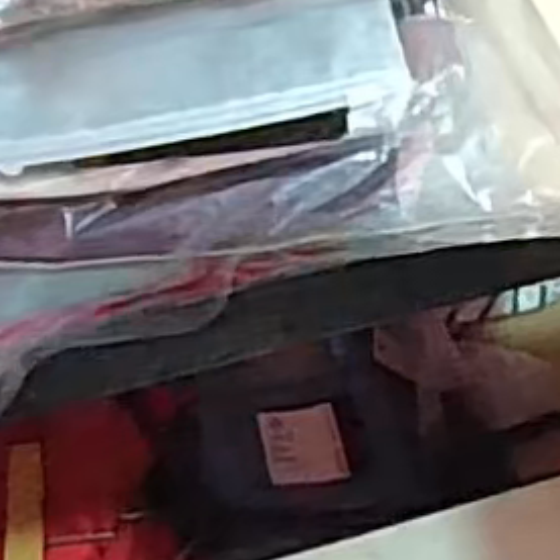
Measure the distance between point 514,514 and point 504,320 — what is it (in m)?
0.545

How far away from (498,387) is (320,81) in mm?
777

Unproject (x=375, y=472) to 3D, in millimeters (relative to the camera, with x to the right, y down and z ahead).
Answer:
(92, 183, 1182)

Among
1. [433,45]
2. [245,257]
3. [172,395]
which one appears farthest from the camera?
[172,395]

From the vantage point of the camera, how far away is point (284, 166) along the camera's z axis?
507mm

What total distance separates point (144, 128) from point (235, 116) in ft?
0.111

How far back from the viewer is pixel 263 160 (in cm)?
50.7

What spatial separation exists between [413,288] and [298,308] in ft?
0.379

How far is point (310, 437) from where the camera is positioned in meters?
1.174

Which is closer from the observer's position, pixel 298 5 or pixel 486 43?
pixel 298 5

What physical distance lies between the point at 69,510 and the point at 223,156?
2.227ft

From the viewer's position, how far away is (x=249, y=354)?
117.3 cm

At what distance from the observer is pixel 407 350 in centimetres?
118.9

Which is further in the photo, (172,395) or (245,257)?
(172,395)

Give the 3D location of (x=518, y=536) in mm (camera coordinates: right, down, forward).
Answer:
(126, 134, 649)

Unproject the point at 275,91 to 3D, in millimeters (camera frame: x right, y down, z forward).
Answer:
(-2, -71, 445)

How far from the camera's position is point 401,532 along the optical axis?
67.2cm

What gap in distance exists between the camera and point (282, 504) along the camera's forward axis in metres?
1.160

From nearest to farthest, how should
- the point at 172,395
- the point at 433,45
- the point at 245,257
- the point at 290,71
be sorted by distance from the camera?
1. the point at 290,71
2. the point at 245,257
3. the point at 433,45
4. the point at 172,395

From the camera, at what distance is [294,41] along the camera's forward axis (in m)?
0.447

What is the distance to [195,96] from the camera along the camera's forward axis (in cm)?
44.1

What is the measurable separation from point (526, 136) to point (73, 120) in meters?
0.204
